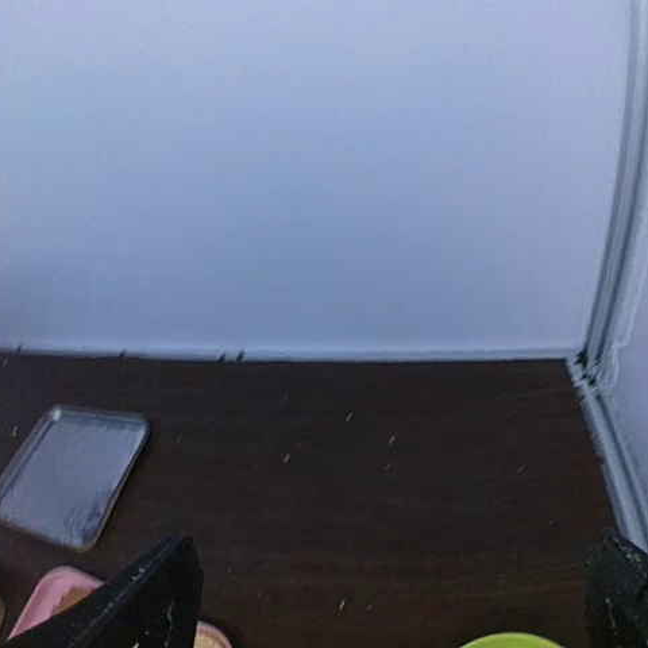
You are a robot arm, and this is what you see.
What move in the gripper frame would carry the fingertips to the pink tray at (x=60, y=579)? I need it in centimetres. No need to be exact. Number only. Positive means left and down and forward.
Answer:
[31, 27, 13]
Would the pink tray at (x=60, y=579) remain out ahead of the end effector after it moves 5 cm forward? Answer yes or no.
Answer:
yes
